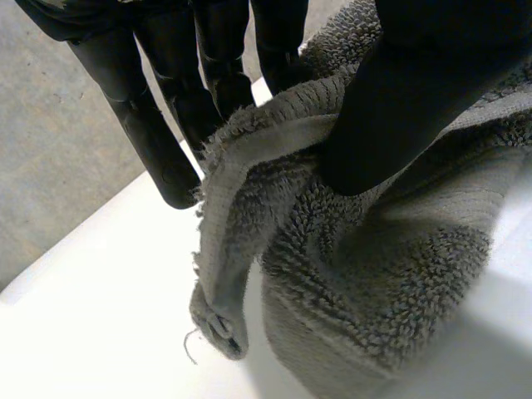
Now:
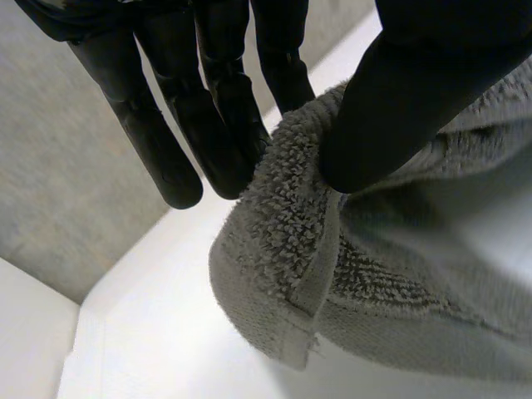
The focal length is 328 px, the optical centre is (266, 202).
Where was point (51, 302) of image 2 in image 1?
out of view
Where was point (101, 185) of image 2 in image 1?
[31, 163]
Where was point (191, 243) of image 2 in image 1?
[112, 235]
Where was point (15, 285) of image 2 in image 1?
out of view
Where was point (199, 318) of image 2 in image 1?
[78, 331]
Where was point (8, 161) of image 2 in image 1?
out of view
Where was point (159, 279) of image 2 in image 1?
[67, 276]
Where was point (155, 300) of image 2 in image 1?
[53, 301]
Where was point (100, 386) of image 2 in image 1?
out of view
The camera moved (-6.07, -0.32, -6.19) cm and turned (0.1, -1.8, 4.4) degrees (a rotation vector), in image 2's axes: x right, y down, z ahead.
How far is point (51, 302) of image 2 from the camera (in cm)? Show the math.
Match in image 1: out of view, so can't triangulate
Depth ≈ 52.9 cm
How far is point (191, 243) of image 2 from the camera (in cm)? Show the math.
Match in image 1: (112, 235)
Lens distortion: small
Without the rotation = (112, 235) rotated by (-0.1, 1.8, -4.4) degrees = (127, 246)
Parallax in x = 127 − 191 = -64 px
Pixels from centre = 127 − 266 = -139 px
Depth = (focal length × move right − pixels from centre × move ahead) ÷ parallax = (328 × (-6.07) − (-139) × (-6.19)) ÷ (-64) = (-1990.96 − 860.41) ÷ (-64) = -2851.37 ÷ (-64) = 44.6 cm
